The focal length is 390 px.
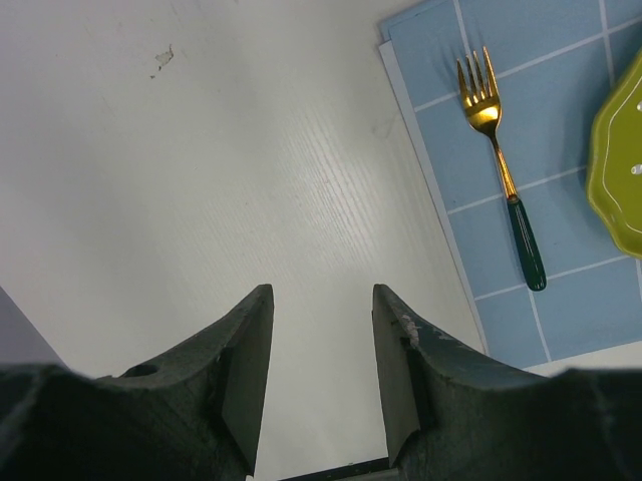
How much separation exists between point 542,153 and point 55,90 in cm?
36.8

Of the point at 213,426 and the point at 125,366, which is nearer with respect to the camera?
the point at 213,426

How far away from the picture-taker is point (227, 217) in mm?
326

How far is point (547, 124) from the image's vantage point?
272 millimetres

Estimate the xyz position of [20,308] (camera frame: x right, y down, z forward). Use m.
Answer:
(-0.307, 0.069, 0.387)

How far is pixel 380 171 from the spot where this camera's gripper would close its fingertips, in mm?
170

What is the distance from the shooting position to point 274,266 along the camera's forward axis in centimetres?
34.0

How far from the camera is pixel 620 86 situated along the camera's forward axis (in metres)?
0.245

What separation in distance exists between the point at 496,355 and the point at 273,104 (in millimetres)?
287

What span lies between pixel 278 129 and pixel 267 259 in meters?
0.110

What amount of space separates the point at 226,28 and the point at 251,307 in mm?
232

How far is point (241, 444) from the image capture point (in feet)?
0.292

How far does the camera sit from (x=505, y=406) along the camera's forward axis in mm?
44

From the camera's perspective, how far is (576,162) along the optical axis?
0.280 meters

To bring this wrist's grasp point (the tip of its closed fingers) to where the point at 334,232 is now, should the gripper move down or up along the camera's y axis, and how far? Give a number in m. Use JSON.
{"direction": "up", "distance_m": 0.025}

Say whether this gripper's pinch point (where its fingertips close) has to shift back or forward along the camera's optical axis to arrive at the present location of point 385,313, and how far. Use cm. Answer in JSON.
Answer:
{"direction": "back", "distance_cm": 3.8}

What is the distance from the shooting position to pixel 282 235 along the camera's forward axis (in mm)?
327

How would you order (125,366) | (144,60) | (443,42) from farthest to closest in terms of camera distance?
(125,366)
(144,60)
(443,42)

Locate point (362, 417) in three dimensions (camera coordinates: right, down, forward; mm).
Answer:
(37, 183, 401)

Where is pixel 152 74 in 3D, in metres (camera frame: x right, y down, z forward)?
(-0.128, -0.122, 0.286)

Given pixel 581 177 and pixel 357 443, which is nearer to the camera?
pixel 581 177

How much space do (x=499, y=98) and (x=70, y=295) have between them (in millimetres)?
410

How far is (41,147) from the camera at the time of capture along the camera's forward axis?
0.317m

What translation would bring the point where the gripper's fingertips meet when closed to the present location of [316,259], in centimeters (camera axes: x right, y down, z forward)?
(-0.7, -0.3, 18.4)

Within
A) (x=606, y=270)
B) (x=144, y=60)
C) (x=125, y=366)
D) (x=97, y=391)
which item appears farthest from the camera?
(x=125, y=366)

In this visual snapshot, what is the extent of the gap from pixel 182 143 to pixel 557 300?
13.02 inches

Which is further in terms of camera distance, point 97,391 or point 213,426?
point 213,426
